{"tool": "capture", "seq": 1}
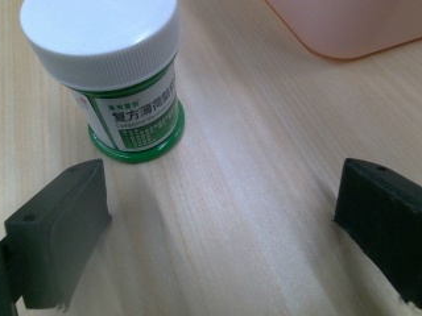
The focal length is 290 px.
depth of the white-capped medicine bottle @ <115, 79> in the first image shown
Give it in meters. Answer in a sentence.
The white-capped medicine bottle @ <115, 79> in the first image shown sits about 0.069 m away.
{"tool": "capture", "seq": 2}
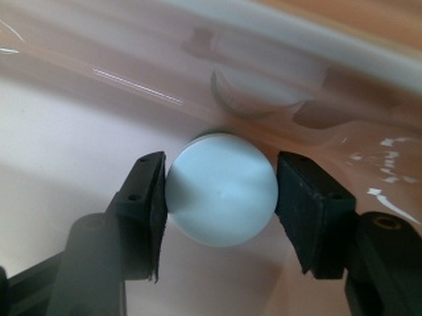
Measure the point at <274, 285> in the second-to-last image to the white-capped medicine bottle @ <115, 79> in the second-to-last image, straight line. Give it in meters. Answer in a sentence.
That's roughly 0.078 m.
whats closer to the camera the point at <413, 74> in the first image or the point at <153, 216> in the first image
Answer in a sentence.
The point at <153, 216> in the first image is nearer.
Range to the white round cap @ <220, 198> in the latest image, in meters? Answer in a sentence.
The white round cap @ <220, 198> in the latest image sits about 0.093 m away.
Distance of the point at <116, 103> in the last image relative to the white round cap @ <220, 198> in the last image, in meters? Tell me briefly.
0.092 m or so.
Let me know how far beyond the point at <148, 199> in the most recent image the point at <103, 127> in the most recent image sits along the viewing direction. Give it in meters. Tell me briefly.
Approximately 0.082 m.
